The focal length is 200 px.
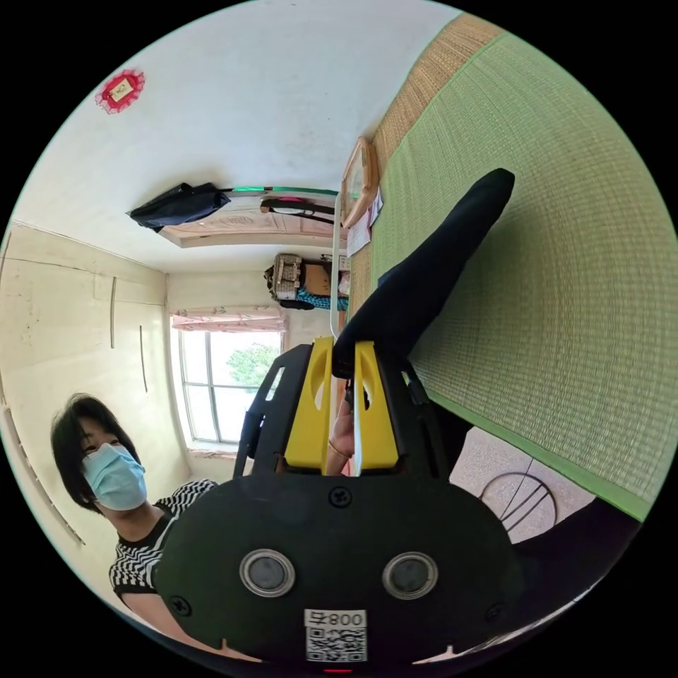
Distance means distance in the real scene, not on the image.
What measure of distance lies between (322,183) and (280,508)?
1.71m

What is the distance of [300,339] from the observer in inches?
146.14

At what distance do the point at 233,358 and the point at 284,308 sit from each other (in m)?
1.63

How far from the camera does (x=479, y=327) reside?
30.4 cm

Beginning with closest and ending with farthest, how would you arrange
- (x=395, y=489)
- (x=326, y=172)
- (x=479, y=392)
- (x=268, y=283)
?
(x=395, y=489) < (x=479, y=392) < (x=326, y=172) < (x=268, y=283)

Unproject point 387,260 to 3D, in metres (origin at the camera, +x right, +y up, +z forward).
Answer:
(0.180, 0.337, 0.728)

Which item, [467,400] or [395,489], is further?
[467,400]

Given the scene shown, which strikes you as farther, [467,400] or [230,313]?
[230,313]

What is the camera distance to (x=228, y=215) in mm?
1525

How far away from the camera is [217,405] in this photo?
3995 mm

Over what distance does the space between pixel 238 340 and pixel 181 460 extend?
3.48 meters

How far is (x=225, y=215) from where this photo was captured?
1528 millimetres

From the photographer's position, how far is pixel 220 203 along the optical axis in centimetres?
117.0

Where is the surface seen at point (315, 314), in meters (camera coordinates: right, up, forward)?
(-0.507, 0.598, 3.752)

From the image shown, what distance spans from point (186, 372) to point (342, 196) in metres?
4.71

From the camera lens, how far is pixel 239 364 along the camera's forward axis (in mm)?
3898

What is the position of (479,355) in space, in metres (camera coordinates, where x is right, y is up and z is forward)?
(0.245, -0.017, 0.303)

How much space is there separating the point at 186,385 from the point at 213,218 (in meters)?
3.92

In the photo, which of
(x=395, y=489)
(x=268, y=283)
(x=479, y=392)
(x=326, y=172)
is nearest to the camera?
(x=395, y=489)

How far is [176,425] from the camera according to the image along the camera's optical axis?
353.6 centimetres

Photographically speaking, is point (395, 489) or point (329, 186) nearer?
point (395, 489)

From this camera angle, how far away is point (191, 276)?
314.7 cm

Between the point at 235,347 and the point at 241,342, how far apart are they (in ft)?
0.57
